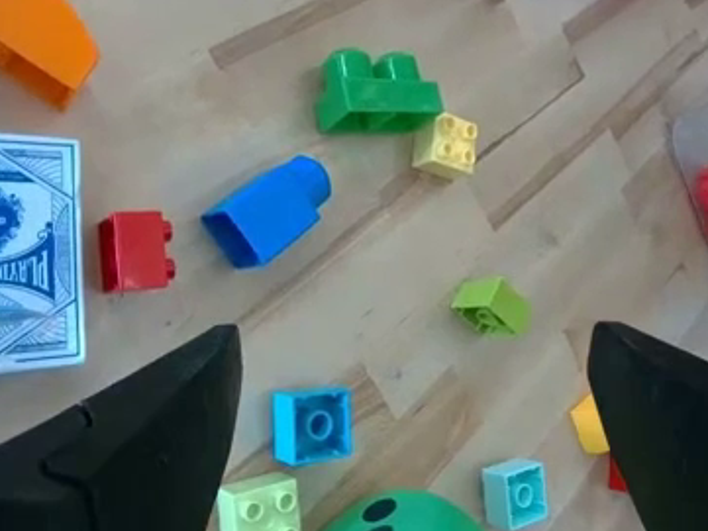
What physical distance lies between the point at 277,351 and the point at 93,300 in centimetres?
9.1

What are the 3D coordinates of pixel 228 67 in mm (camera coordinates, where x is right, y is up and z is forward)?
(-63, 100, 316)

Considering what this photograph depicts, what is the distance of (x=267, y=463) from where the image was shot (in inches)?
12.21

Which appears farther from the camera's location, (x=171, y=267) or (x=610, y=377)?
(x=171, y=267)

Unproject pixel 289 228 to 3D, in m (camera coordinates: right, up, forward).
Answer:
(-0.030, 0.017, 0.292)

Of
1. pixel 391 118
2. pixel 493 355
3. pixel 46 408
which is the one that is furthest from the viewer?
pixel 493 355

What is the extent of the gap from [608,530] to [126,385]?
0.446 m

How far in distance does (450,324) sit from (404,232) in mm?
62

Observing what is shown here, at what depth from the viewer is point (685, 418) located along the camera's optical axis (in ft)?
0.264

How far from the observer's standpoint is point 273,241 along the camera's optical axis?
0.944 ft

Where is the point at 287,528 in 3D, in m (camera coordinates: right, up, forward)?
(-0.030, -0.117, 0.288)

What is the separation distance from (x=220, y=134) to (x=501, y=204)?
0.191 meters

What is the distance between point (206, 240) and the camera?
30.4 centimetres

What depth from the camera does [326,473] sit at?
328 mm

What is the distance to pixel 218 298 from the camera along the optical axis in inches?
12.00

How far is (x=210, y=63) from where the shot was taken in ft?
1.021

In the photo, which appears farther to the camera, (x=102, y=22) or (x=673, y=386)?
(x=102, y=22)

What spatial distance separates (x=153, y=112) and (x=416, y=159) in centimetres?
14.9

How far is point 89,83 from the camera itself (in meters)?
0.280

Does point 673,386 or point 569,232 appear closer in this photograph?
point 673,386

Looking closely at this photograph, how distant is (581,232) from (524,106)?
0.099 meters

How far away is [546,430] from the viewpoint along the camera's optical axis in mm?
417

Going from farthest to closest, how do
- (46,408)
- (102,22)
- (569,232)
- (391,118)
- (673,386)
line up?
(569,232), (391,118), (102,22), (46,408), (673,386)
